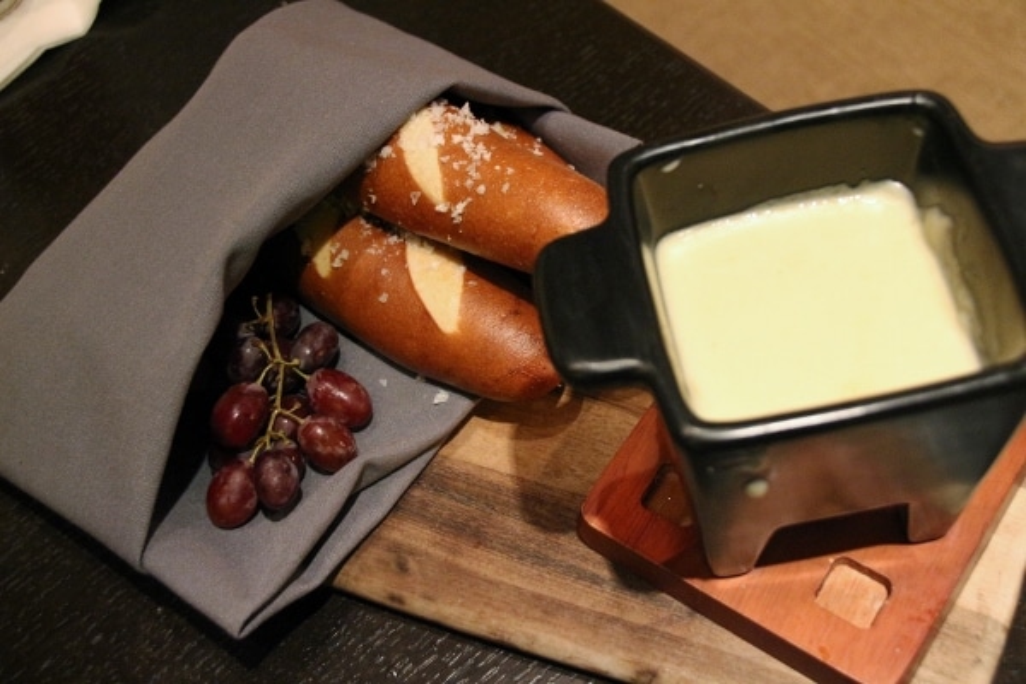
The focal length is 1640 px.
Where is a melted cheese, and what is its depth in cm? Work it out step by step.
Location: (809, 305)
Endpoints: (666, 318), (949, 288)
Size in pixels = √((949 − 666)² + (318 − 288)²) = 285 px
Real size ≈ 8.3 cm
Depth = focal length × real size / size in pixels = 1640 × 8.3 / 285 = 47.8 cm
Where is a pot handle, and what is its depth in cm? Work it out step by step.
Location: (595, 308)
Endpoints: (578, 233), (613, 383)
Size in pixels = √((613 − 578)² + (383 − 233)²) = 154 px
Real size ≈ 4.2 cm
Depth = focal length × real size / size in pixels = 1640 × 4.2 / 154 = 44.7 cm
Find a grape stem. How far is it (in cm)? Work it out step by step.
Location: (281, 382)
Endpoints: (271, 294), (272, 443)
Size in pixels = √((272 − 271)² + (443 − 294)²) = 149 px
Real size ≈ 5.2 cm
Depth = focal length × real size / size in pixels = 1640 × 5.2 / 149 = 57.2 cm
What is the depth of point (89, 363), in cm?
56.8
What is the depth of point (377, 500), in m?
0.564
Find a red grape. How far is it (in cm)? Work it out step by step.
Location: (231, 495)
Endpoints: (224, 527), (240, 460)
Size in pixels = √((240 − 224)² + (527 − 460)²) = 69 px
Real size ≈ 2.3 cm
Depth = focal length × real size / size in pixels = 1640 × 2.3 / 69 = 54.7 cm
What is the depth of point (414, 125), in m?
0.590
